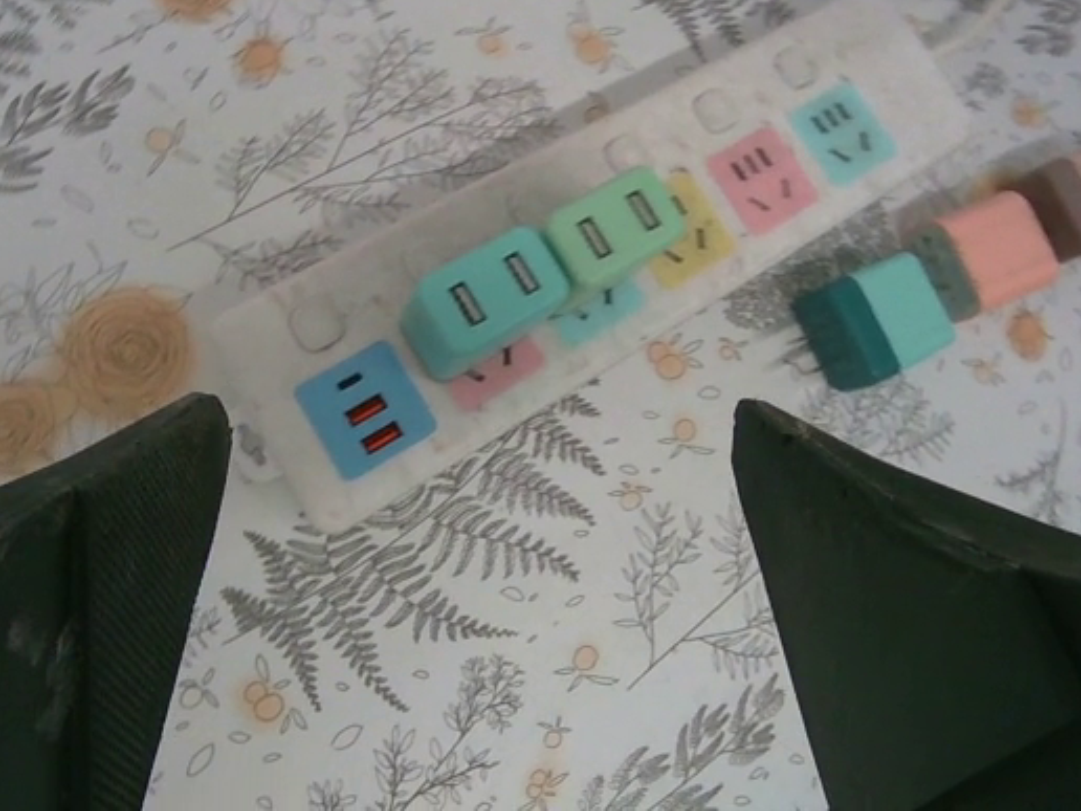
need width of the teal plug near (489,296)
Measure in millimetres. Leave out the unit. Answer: 28
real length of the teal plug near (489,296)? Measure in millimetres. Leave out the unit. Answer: 49
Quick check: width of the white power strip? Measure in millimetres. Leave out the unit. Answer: 75
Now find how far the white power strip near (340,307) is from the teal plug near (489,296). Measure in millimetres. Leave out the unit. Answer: 60
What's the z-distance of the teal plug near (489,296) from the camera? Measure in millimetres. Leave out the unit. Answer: 226
